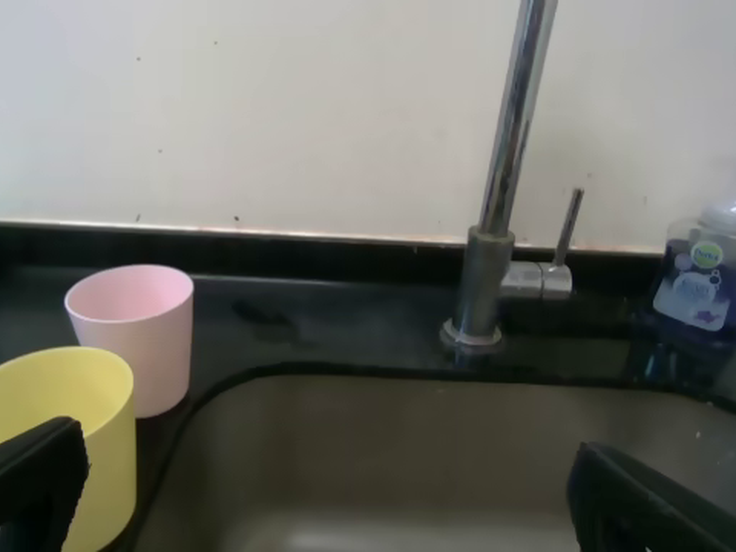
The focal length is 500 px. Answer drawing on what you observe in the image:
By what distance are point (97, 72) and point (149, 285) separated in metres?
0.232

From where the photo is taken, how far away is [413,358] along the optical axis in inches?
16.24

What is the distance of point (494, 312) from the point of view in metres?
0.429

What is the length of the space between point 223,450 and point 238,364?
6.4cm

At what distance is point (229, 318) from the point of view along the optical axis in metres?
0.443

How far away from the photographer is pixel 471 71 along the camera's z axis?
45.7 centimetres

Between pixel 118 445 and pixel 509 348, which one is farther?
pixel 509 348

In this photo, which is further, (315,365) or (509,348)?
(509,348)

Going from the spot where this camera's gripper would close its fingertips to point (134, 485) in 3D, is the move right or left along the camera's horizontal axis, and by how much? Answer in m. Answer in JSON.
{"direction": "left", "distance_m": 0.113}

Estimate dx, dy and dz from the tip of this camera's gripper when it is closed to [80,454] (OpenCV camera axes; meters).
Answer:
(-0.047, -0.002, -0.006)

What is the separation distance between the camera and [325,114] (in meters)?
0.465

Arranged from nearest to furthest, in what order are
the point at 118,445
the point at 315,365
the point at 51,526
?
the point at 51,526, the point at 118,445, the point at 315,365

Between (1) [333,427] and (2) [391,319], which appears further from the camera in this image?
(2) [391,319]

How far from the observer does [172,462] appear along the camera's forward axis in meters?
0.295

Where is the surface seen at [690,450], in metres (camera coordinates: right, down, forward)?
(0.258, 0.140, 0.422)

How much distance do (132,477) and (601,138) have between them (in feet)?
1.586

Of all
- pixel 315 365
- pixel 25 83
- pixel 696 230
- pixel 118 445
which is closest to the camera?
pixel 118 445

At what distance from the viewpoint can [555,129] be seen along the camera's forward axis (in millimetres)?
489

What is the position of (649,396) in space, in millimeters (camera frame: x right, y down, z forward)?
(226, 97, 421)

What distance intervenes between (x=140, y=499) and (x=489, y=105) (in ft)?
1.375

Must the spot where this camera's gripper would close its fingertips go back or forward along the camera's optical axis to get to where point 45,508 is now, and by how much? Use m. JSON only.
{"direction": "back", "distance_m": 0.018}

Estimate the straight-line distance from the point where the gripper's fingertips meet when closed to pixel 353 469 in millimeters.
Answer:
361

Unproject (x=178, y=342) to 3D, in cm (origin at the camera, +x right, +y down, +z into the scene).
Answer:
(-12.2, 4.3, 31.4)

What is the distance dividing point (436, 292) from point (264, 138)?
22.6 cm

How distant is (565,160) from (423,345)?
0.234 metres

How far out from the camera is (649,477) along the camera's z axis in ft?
0.267

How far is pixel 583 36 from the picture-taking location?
0.456 m
